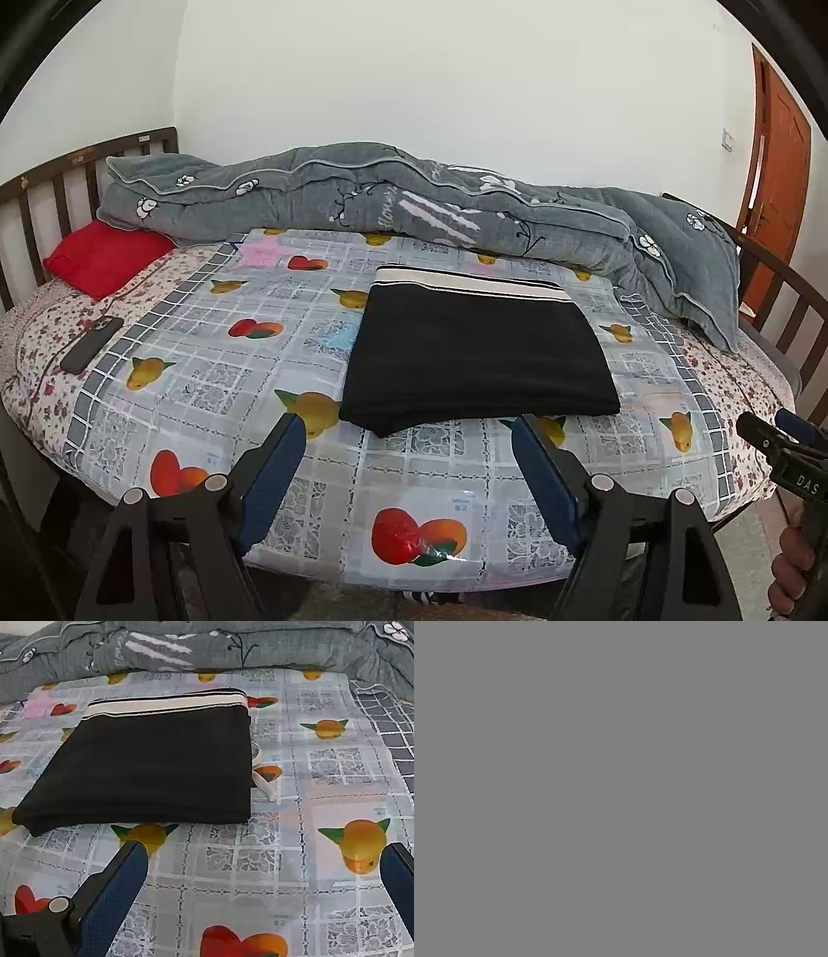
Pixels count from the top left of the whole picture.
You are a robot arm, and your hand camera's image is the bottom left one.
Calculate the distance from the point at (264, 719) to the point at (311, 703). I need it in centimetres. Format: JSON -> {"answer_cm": 11.6}
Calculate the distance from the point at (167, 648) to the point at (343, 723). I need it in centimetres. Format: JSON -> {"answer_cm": 42.8}
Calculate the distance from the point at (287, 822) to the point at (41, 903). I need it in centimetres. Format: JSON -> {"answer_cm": 31.1}
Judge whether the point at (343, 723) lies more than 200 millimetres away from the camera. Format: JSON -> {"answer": true}
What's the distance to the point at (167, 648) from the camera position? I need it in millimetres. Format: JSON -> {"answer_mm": 620}
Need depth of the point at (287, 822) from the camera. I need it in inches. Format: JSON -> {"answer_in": 12.4}
